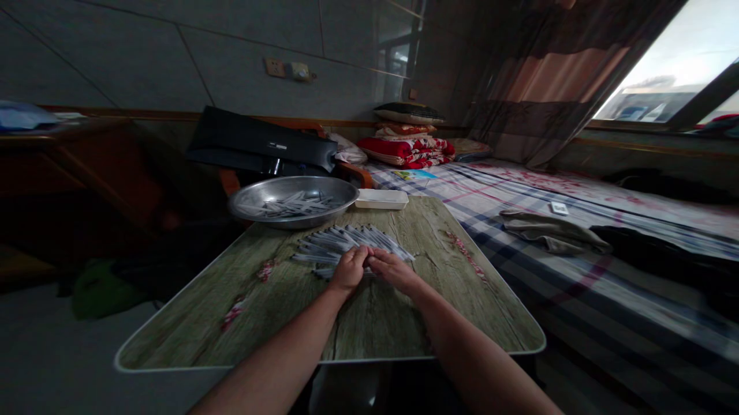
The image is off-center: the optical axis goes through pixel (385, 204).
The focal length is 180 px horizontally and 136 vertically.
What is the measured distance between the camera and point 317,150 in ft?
3.69

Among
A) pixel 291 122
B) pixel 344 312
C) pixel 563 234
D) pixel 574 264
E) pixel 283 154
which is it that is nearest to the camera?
pixel 344 312

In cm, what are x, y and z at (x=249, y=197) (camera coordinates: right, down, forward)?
(-43.9, -3.1, 57.9)

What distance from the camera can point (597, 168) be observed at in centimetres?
155.7

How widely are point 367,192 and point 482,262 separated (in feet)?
1.71

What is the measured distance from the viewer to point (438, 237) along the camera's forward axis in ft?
1.83

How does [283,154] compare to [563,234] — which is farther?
[283,154]

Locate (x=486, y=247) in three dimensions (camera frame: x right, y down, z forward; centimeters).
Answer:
(35.8, 20.0, 62.8)

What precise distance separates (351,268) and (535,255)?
0.58 meters

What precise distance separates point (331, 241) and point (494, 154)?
81.64 inches

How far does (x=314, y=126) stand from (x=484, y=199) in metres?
1.25

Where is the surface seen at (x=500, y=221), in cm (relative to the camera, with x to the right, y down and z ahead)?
(46.8, 9.2, 72.8)

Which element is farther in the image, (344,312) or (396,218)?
(396,218)

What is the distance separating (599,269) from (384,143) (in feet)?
3.98

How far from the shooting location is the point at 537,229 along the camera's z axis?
62.8 centimetres

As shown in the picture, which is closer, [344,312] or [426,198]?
[344,312]

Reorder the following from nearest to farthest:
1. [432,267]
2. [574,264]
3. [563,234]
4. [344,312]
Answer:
[344,312]
[432,267]
[574,264]
[563,234]

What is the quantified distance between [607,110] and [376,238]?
4.99 m

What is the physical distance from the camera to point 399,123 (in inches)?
50.30

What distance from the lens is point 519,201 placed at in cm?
93.8

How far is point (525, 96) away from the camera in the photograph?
1.60m

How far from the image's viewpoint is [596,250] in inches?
23.02

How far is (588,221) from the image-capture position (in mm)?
789
